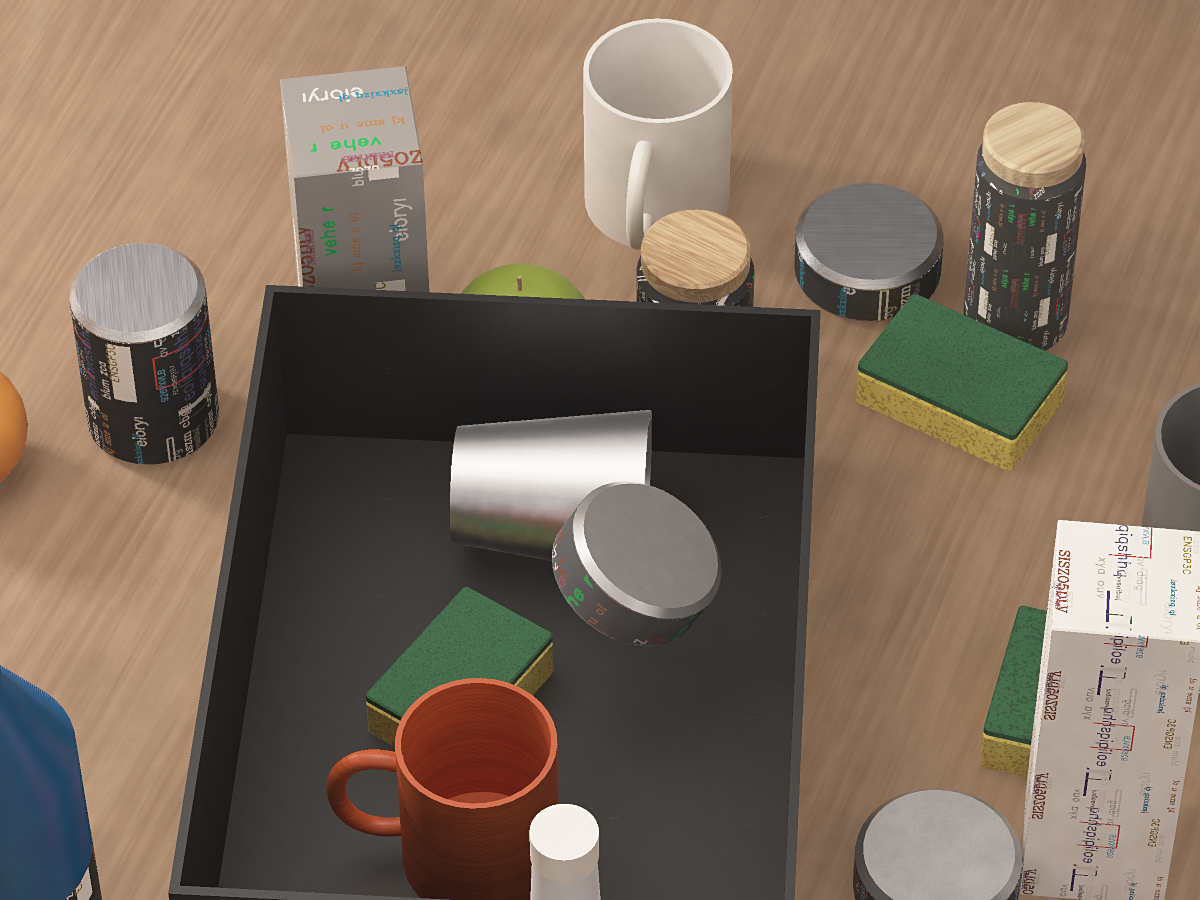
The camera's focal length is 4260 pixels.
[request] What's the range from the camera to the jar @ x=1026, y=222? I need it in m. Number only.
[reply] 2.3
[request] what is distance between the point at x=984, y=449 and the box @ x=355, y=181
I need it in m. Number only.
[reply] 0.4
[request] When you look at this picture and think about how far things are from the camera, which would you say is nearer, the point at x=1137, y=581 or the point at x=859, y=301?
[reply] point at x=1137, y=581
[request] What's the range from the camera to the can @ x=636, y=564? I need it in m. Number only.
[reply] 2.2
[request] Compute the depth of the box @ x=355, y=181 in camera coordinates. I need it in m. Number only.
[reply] 2.3
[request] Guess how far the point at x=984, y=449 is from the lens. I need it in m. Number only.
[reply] 2.4
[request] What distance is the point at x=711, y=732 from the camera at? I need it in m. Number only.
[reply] 2.2
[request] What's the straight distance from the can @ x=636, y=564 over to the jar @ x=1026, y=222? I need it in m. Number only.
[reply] 0.3
